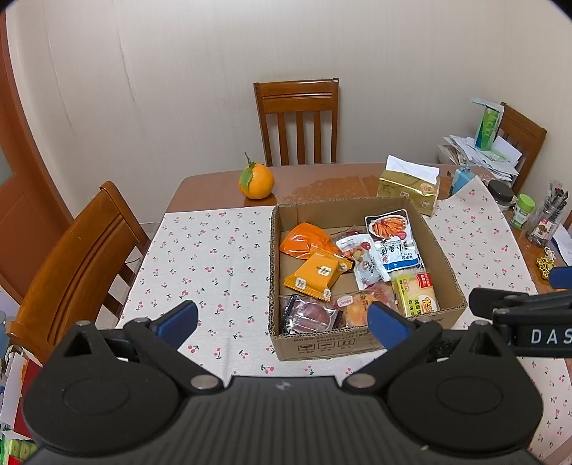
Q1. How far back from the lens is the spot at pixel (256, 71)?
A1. From the lens, the spot at pixel (256, 71) is about 106.1 cm away.

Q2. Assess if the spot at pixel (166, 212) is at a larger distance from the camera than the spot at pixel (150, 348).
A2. yes

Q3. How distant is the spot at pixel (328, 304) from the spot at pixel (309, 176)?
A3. The distance separating the spot at pixel (309, 176) and the spot at pixel (328, 304) is roughly 39.5 cm.

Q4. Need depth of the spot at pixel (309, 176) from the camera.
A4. The estimated depth of the spot at pixel (309, 176) from the camera is 66.6 cm.

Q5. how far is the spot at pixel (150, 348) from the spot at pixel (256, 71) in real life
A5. Measured point to point, the spot at pixel (256, 71) and the spot at pixel (150, 348) are 128.8 cm apart.

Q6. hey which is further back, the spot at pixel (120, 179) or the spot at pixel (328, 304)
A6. From the camera's viewpoint, the farther of the spot at pixel (120, 179) and the spot at pixel (328, 304) is the spot at pixel (120, 179).

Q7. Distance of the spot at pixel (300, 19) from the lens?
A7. The camera is separated from the spot at pixel (300, 19) by 88.3 cm.

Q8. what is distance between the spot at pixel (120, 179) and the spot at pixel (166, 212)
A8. The distance from the spot at pixel (120, 179) to the spot at pixel (166, 212) is 117.7 cm.

